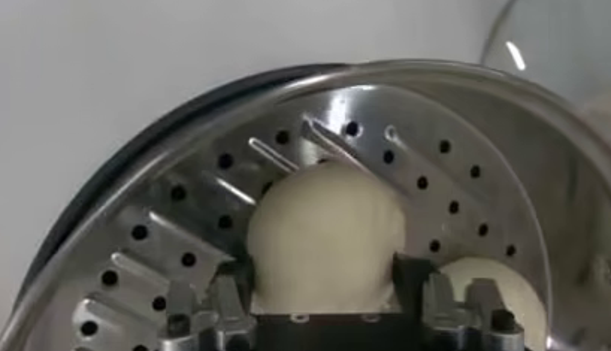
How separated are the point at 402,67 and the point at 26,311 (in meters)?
0.156

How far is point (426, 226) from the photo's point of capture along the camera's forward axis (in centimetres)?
26.4

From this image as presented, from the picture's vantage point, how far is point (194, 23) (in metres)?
0.344

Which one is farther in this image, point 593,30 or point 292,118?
point 593,30

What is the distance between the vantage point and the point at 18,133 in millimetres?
319

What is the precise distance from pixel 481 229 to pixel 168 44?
0.239 metres

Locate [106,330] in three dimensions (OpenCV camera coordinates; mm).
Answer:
(-86, 67, 215)

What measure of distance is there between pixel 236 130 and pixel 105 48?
16.5 centimetres

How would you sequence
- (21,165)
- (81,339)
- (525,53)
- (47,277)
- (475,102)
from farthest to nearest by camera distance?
(525,53)
(21,165)
(475,102)
(81,339)
(47,277)

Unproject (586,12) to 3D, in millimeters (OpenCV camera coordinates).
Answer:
(266, -154, 459)

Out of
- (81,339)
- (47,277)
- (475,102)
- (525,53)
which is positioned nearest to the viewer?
(47,277)

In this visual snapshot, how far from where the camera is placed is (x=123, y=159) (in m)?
0.193

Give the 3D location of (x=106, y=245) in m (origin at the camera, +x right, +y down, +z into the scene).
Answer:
(-0.083, 0.029, 0.207)

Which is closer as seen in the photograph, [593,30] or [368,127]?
[368,127]

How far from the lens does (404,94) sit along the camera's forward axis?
0.800 feet

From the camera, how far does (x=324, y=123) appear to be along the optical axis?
0.766 feet

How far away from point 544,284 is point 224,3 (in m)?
0.280

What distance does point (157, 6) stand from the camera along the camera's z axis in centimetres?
33.5

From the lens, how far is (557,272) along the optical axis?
28.4 centimetres

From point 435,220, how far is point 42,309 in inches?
7.39

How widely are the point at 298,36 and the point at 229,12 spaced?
5.5cm

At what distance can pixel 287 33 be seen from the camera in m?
0.368

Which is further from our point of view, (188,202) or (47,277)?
(188,202)
